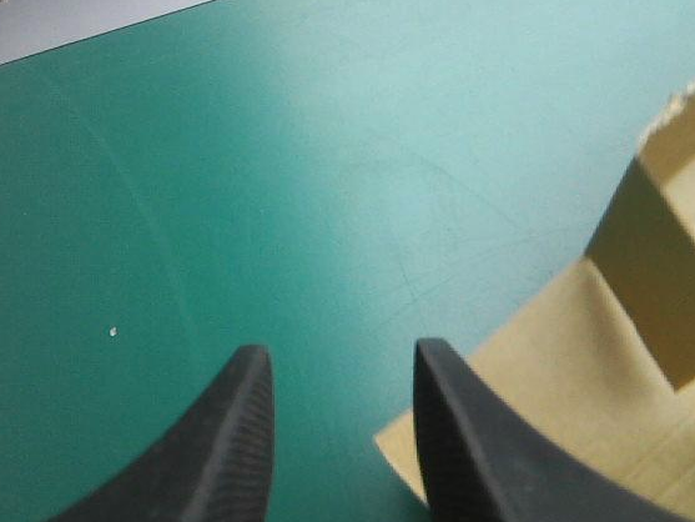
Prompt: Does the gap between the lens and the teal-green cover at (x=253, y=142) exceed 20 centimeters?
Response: Yes

